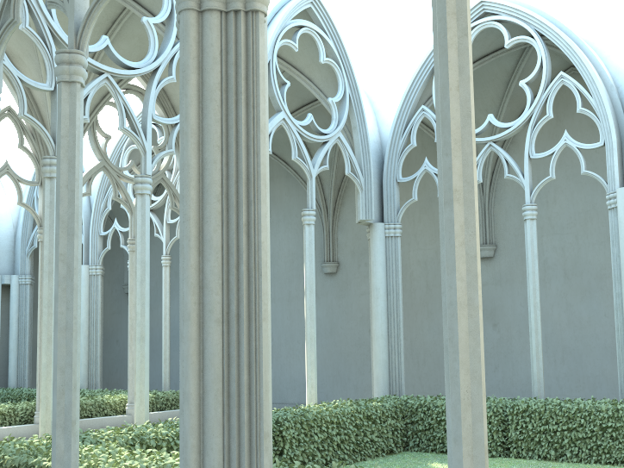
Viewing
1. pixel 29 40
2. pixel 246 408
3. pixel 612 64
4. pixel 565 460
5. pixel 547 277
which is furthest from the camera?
pixel 547 277

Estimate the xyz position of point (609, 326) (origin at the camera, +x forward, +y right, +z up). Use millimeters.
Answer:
(15449, 6184, -1909)

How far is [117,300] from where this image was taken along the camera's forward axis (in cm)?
2626

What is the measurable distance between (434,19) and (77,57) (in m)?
3.19

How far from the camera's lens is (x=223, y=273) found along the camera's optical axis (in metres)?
4.54

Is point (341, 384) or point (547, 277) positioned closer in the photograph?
point (547, 277)

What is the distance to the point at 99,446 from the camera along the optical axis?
6747mm

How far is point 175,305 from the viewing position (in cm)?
2433

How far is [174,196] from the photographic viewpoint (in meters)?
16.6

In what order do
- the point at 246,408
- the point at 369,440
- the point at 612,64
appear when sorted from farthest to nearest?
1. the point at 612,64
2. the point at 369,440
3. the point at 246,408

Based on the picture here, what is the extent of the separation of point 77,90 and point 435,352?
13.6 metres

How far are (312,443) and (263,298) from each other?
6.55 meters

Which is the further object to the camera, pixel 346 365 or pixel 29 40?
pixel 346 365

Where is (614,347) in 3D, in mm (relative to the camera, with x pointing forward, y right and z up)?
(15348, 6243, -2346)

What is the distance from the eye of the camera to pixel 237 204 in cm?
461

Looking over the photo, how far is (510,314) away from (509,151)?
147 inches

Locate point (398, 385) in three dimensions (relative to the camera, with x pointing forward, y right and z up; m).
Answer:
(13.71, 1.57, -2.76)

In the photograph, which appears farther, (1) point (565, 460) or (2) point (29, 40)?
(2) point (29, 40)

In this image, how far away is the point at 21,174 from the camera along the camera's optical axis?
2485 centimetres

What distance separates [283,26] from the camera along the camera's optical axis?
1257 cm

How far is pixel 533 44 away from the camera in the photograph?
12.8 metres

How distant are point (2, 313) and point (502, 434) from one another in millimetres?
16187

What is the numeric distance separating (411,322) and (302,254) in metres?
4.04
